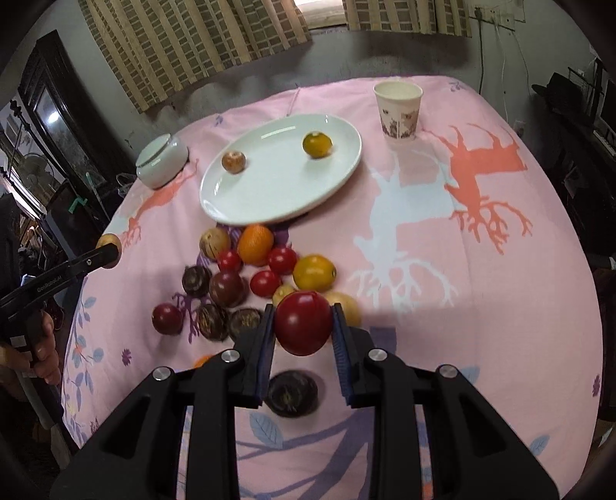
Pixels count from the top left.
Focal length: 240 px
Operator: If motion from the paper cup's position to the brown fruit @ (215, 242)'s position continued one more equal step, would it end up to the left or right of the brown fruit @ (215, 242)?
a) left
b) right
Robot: a)
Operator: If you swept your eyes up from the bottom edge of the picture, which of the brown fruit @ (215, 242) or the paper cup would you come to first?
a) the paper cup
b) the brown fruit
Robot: b)
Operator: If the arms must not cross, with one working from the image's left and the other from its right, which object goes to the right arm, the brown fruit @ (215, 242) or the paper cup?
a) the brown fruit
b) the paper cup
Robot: b)
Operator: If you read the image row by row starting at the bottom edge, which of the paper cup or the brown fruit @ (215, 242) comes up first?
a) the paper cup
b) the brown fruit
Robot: b)
